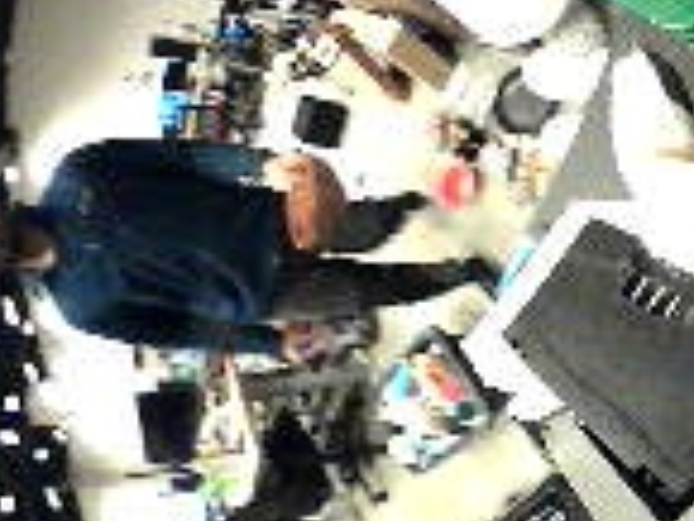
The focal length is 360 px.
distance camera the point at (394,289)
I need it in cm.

Estimated at 134.8 cm.

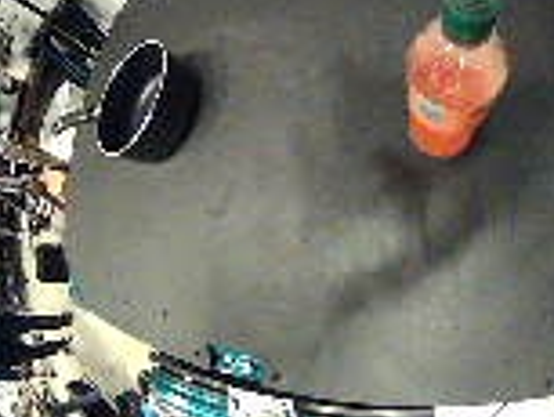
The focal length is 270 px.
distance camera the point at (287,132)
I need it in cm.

Estimated at 38.6 cm.

